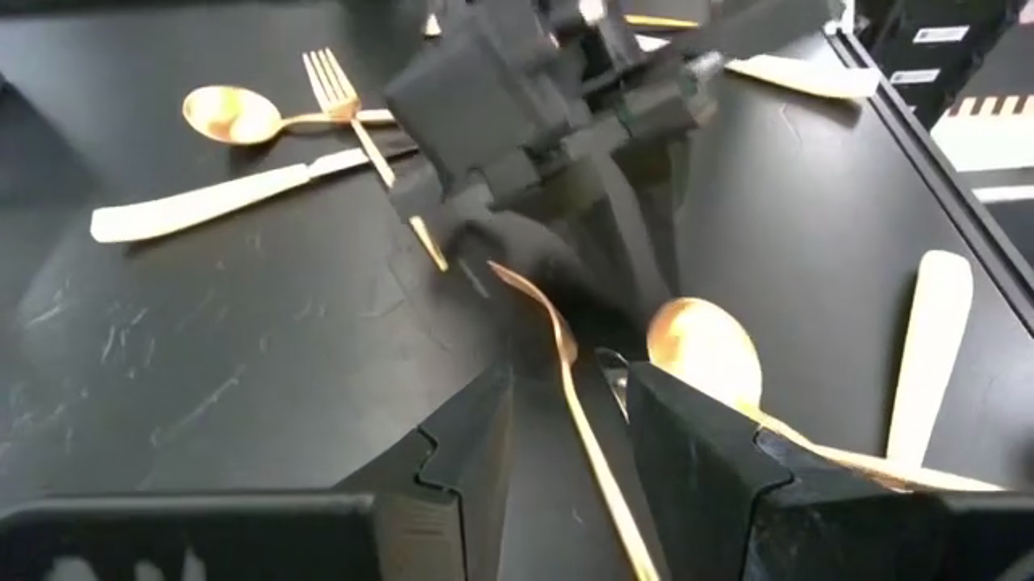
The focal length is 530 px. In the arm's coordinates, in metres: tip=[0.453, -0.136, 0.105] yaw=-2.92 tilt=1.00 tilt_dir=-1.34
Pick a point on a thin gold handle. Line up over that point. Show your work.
Thin gold handle: pixel (582, 426)
Going straight down, the gripper lands at: (557, 518)
Gap right in the picture ≈ 0.012 m
Gap up in the picture ≈ 0.035 m
Picture right, in the arm's axes = (cos(yaw), sin(yaw)) = (cos(-2.92), sin(-2.92)) = (-0.976, -0.220)
Picture up, in the arm's axes = (-sin(yaw), cos(yaw)) = (0.220, -0.976)
Move = gap right × picture right + gap up × picture up = 0.012 × (-0.976, -0.220) + 0.035 × (0.220, -0.976) = (-0.004, -0.037) m
Goal = tip + move = (0.453, -0.136) + (-0.004, -0.037) = (0.449, -0.173) m
Distance to move = √((-0.004)² + (-0.037)²) = 0.037 m
Lined up to begin with (within 0.02 m)? 0.037 ≥ 0.02, so no
